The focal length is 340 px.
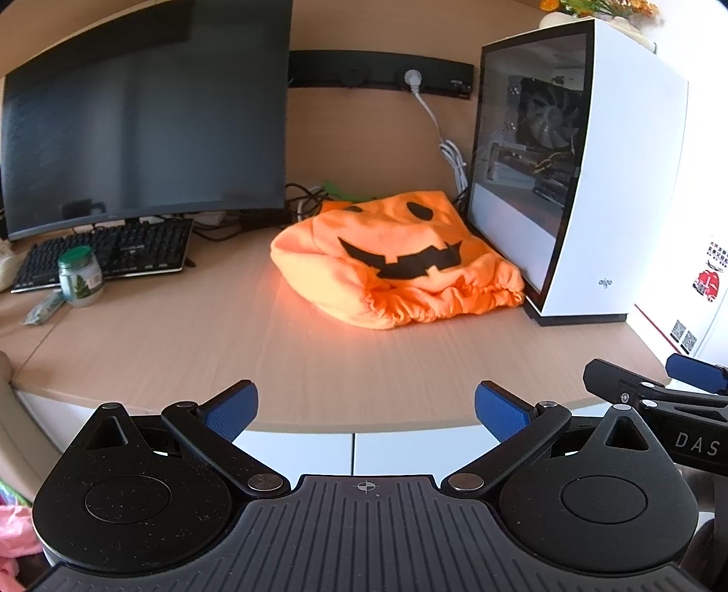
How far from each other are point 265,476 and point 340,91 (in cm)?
70.1

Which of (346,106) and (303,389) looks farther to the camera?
(346,106)

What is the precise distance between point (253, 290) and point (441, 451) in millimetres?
323

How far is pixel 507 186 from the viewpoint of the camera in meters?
0.510

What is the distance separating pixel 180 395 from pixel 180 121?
419mm

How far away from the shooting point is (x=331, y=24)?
0.519 m

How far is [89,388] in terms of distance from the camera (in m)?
0.264

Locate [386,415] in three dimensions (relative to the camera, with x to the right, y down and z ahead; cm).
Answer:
(1.8, 11.0, 29.5)

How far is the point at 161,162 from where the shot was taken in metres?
0.455

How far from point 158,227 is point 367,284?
0.407m

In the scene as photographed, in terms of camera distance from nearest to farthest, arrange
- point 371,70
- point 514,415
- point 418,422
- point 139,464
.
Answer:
1. point 139,464
2. point 514,415
3. point 418,422
4. point 371,70

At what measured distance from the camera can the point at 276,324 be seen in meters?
0.397

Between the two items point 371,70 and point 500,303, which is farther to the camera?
point 371,70

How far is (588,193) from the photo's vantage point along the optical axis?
1.054 ft

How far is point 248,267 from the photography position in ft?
1.686

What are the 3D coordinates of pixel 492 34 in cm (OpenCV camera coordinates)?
(27.3, -56.5, 53.7)

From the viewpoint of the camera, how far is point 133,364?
309 millimetres

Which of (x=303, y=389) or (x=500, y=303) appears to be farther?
(x=500, y=303)

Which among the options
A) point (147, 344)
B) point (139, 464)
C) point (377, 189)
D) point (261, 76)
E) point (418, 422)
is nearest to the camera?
point (139, 464)

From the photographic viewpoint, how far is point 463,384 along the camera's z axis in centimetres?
33.1

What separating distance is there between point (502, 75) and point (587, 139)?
266mm

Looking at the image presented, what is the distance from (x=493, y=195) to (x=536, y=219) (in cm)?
15.4

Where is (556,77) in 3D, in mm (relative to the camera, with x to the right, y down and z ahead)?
(242, -277, 314)
